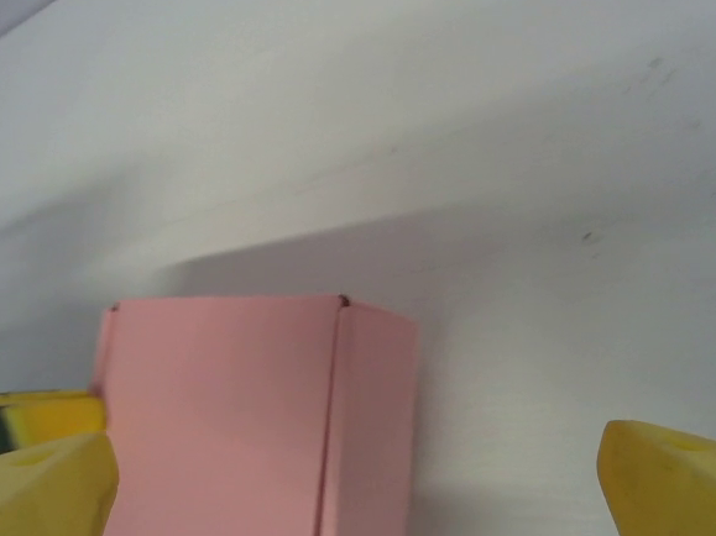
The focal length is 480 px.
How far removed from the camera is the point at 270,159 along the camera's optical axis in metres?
0.259

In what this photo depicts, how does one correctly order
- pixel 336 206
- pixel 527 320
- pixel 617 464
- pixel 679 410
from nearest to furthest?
pixel 617 464 → pixel 679 410 → pixel 527 320 → pixel 336 206

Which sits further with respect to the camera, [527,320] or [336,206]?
[336,206]

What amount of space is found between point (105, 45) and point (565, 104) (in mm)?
347

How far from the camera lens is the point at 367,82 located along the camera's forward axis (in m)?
0.242

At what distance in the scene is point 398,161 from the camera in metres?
0.223

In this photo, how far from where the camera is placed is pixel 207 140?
286 millimetres

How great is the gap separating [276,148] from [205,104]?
0.072m

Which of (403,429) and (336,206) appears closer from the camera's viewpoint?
(403,429)

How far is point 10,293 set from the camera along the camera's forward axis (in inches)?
13.42

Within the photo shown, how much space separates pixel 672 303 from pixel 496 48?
0.129 metres

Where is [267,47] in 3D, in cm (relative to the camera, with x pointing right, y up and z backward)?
(-5.4, 13.1, -28.2)

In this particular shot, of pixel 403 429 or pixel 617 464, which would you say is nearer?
pixel 617 464

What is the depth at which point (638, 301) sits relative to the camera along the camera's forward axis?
0.167 m

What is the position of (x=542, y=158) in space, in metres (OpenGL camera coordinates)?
(0.074, 0.044, -0.194)

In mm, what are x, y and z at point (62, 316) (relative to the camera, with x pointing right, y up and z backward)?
(-192, -32, -307)

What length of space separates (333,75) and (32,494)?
231mm

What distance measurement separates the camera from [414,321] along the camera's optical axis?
0.642 feet

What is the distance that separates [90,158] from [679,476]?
1.221ft

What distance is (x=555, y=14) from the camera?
0.206 m

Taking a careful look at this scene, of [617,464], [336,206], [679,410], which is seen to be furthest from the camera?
[336,206]

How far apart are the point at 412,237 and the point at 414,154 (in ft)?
0.130

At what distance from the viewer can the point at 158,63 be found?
32.8 cm
